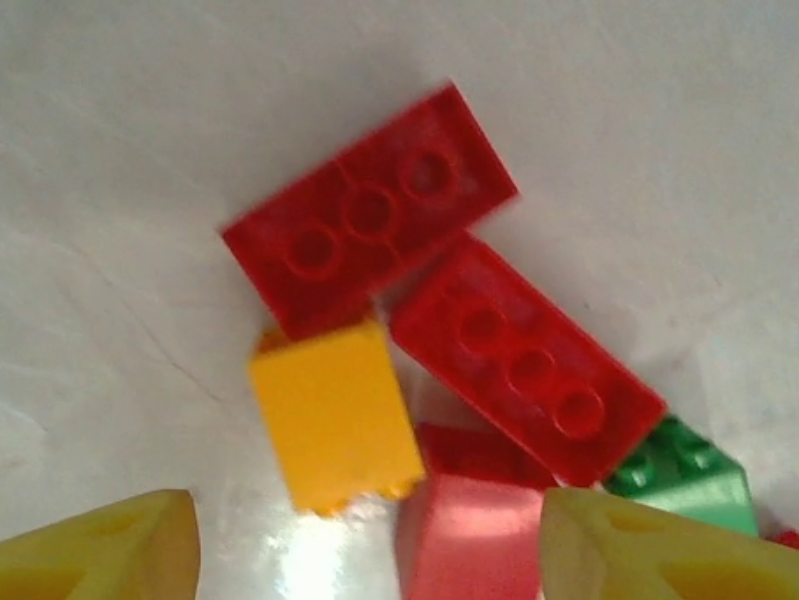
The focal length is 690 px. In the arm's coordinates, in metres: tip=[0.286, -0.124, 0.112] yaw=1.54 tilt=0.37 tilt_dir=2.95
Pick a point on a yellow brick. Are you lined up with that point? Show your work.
Yellow brick: pixel (333, 410)
Where the gripper would land: (347, 395)
Offset right in the picture ≈ -0.004 m
Offset up in the picture ≈ -0.004 m
Picture right, in the arm's axes = (cos(yaw), sin(yaw)) = (cos(1.54), sin(1.54)) = (0.031, 1.000)
Picture up, in the arm's axes = (-sin(yaw), cos(yaw)) = (-1.000, 0.031)
Move = offset right * picture right + offset up * picture up = -0.004 * (0.031, 1.000) + (-0.004) * (-1.000, 0.031) = (0.004, -0.004) m
Goal = tip + move = (0.286, -0.124) + (0.004, -0.004) = (0.290, -0.128) m
Distance to move = sqrt(0.004^2 + (-0.004)^2) = 0.006 m
Lined up (within 0.02 m)? 0.006 < 0.02, so yes
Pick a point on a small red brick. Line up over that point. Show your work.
Small red brick: pixel (472, 553)
Where the gripper would land: (347, 395)
Offset right in the picture ≈ 0.029 m
Offset up in the picture ≈ -0.040 m
Picture right, in the arm's axes = (cos(yaw), sin(yaw)) = (cos(1.54), sin(1.54)) = (0.031, 1.000)
Picture up, in the arm's axes = (-sin(yaw), cos(yaw)) = (-1.000, 0.031)
Move = offset right * picture right + offset up * picture up = 0.029 * (0.031, 1.000) + (-0.040) * (-1.000, 0.031) = (0.041, 0.028) m
Goal = tip + move = (0.286, -0.124) + (0.041, 0.028) = (0.327, -0.096) m
Distance to move = sqrt(0.041^2 + 0.028^2) = 0.050 m
Lined up before moving (within 0.02 m)? 0.050 >= 0.02, so no
